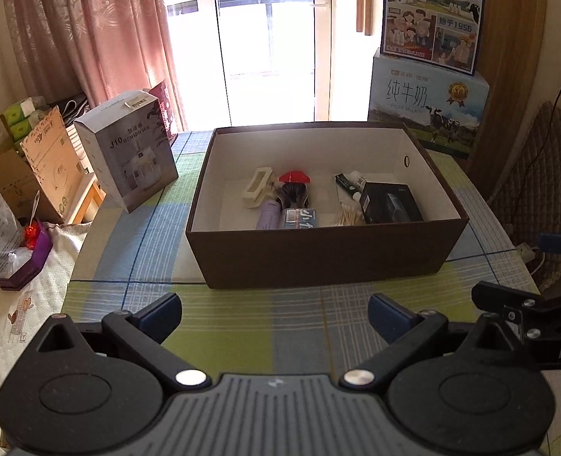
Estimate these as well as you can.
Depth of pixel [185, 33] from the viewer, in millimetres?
1275 mm.
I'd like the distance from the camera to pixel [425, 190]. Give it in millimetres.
419 mm.
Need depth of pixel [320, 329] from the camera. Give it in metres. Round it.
0.35 m.
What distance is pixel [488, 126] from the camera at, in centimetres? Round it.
73 cm.
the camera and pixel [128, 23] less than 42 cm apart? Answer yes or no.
No.
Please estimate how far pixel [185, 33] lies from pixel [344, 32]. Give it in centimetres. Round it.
87 cm.
